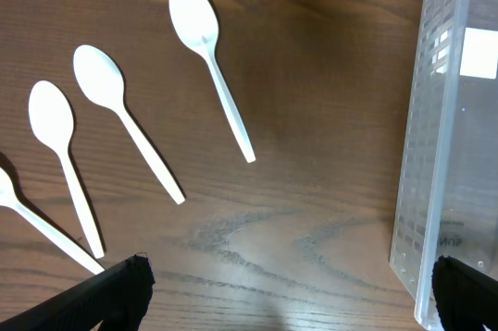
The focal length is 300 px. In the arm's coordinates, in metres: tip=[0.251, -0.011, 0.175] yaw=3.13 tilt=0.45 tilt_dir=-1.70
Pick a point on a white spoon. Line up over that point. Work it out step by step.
White spoon: at (4, 198)
Where the gripper would land: (277, 200)
Error right in the picture ≈ -0.245 m
Error up in the picture ≈ 0.002 m
Picture right, in the arm's axes = (cos(yaw), sin(yaw)) = (cos(3.13), sin(3.13)) = (-1.000, 0.012)
Picture up, in the arm's axes = (-sin(yaw), cos(yaw)) = (-0.012, -1.000)
Move = error right × picture right + error up × picture up = -0.245 × (-1.000, 0.012) + 0.002 × (-0.012, -1.000) = (0.245, -0.005) m
Target = tip + move = (0.251, -0.011) + (0.245, -0.005) = (0.496, -0.016) m
Distance to move = √(0.245² + (-0.005)²) = 0.245 m
Already lined up (within 0.02 m)? 0.245 ≥ 0.02, so no
